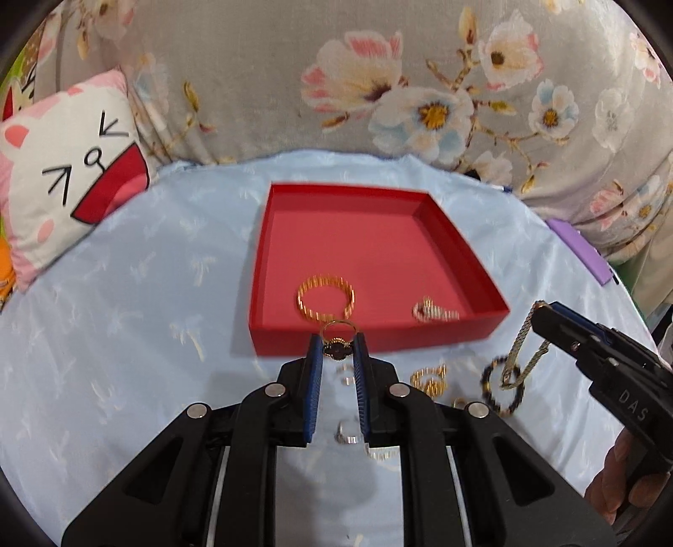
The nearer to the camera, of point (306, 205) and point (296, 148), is point (306, 205).
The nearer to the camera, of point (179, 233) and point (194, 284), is point (194, 284).
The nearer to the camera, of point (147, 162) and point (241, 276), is point (241, 276).
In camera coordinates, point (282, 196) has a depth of 35.7 centimeters.
